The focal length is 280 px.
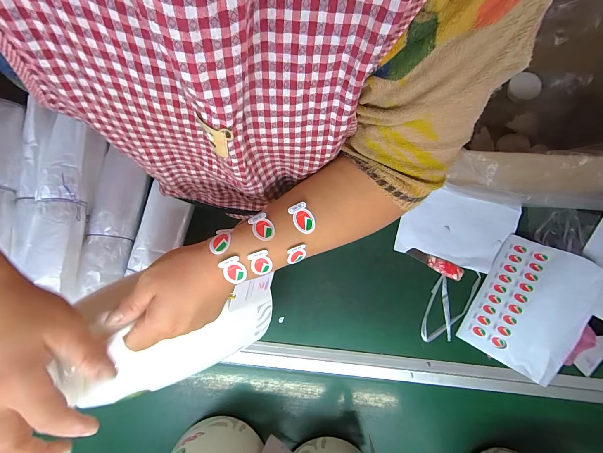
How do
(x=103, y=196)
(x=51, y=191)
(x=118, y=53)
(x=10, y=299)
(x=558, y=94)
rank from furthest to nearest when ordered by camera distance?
(x=558, y=94) > (x=103, y=196) > (x=51, y=191) > (x=10, y=299) > (x=118, y=53)

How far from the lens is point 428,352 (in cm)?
50.5

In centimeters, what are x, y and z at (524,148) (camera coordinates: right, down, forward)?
(67.0, -23.4, 83.0)

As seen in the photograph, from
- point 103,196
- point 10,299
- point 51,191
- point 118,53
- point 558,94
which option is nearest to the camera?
point 118,53

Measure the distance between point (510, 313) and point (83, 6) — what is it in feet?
2.174

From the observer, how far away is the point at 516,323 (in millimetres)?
486

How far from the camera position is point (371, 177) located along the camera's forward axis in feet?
0.858

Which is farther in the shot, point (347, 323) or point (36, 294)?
point (347, 323)

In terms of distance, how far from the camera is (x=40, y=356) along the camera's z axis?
202 millimetres

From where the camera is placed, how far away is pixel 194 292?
0.775ft

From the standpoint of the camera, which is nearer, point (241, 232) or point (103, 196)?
point (241, 232)

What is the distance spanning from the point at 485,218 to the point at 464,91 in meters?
0.457

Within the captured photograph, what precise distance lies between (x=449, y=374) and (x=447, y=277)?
0.172m

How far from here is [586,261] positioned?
19.89 inches

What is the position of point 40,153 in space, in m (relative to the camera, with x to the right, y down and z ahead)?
(-0.463, -0.128, 0.490)

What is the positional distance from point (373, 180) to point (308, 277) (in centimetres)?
31.2

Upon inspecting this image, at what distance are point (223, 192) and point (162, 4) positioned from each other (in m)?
0.250

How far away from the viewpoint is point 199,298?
24.1 cm

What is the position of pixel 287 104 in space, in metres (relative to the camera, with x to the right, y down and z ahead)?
(-0.010, -0.089, 0.203)

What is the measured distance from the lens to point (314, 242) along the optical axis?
0.268 metres

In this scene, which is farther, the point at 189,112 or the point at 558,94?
the point at 558,94

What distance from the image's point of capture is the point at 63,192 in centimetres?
44.8
